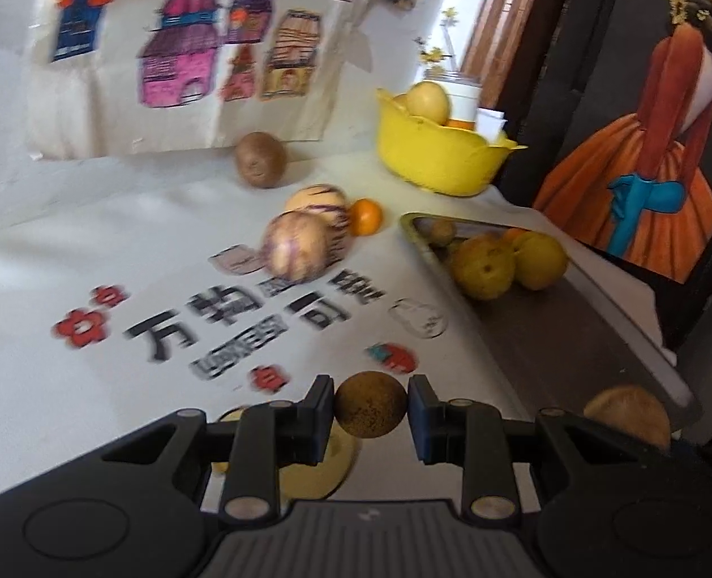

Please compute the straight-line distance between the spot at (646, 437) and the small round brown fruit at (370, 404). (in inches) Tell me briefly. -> Somewhere around 4.6 in.
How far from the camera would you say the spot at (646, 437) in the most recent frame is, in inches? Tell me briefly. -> Somewhere near 5.4 in.
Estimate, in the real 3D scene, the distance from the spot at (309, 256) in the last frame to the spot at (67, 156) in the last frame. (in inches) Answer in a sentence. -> I get 7.4 in.
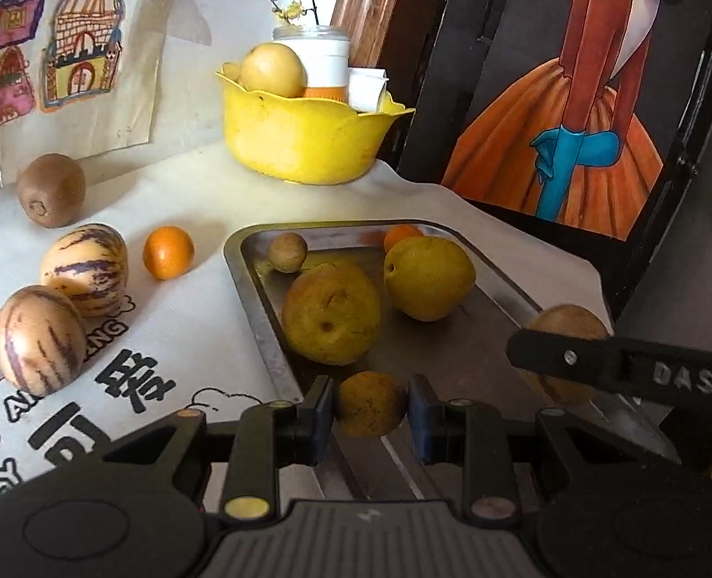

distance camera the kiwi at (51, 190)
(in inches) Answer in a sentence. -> The depth is 9.2 in.
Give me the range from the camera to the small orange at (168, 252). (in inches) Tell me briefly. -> Roughly 9.2 in.
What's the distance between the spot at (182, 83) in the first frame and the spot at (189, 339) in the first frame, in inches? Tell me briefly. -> 8.8 in
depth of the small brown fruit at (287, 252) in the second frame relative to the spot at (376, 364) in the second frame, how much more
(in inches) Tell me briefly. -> Roughly 1.7 in farther from the camera.
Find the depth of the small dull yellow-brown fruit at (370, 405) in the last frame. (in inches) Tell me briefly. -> 5.1 in or so.
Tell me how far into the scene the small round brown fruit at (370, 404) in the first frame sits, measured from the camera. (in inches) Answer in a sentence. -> I'd estimate 5.3 in.
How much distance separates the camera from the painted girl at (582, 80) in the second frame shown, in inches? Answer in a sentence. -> It's 27.1 in away.
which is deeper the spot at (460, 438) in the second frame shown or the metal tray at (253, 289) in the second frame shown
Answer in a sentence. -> My answer is the metal tray at (253, 289) in the second frame shown.
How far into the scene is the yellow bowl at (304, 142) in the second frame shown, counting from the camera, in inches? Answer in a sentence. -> It's about 14.4 in away.
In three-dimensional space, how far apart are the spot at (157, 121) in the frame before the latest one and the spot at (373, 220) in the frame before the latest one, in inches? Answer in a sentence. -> They're about 8.1 in apart.
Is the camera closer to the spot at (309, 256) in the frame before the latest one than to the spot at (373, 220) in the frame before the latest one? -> yep
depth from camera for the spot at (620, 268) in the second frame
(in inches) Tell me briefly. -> Around 40.2 in.
